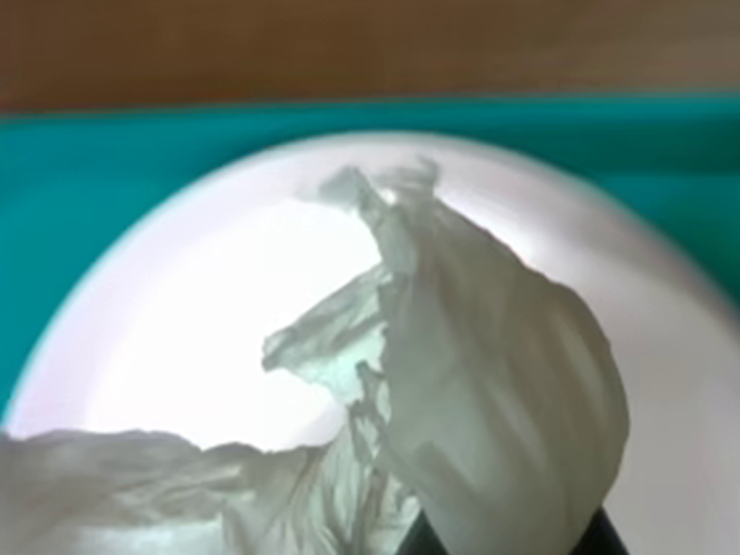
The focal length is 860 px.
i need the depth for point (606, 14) 16.2 centimeters.
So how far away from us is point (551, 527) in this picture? 7.4 centimeters.
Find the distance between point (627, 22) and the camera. 16.1 centimeters.
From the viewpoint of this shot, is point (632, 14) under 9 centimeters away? No.
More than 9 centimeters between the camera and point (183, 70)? Yes.
